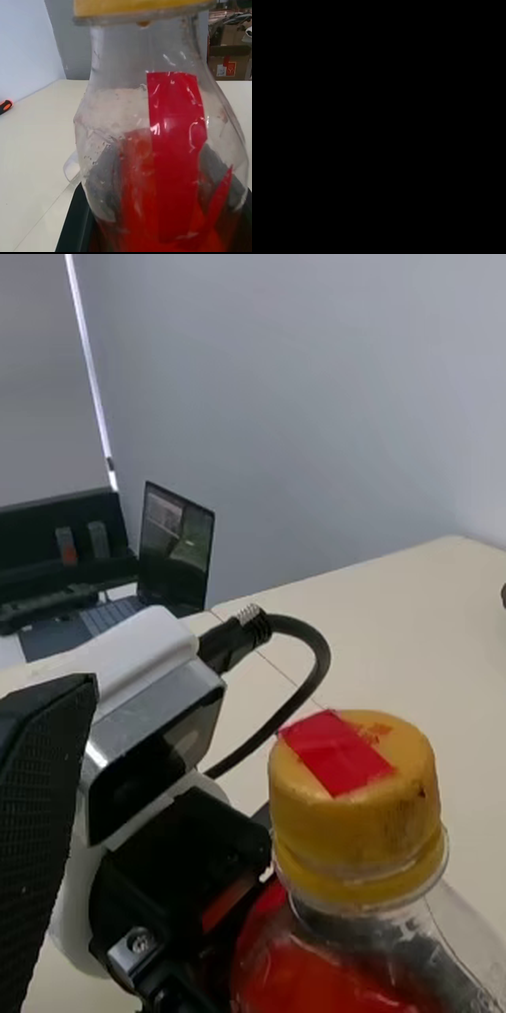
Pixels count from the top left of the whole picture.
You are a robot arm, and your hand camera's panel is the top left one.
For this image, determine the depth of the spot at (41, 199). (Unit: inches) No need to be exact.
12 in or so.

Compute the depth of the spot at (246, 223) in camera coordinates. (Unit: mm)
Depth: 65 mm.

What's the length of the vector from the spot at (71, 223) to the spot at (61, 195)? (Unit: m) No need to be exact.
It comes to 0.26 m.

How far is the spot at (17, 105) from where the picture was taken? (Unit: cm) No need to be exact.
About 67 cm from the camera.

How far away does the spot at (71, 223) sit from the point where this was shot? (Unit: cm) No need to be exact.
Maybe 6 cm.

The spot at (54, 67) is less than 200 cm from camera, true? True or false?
True.

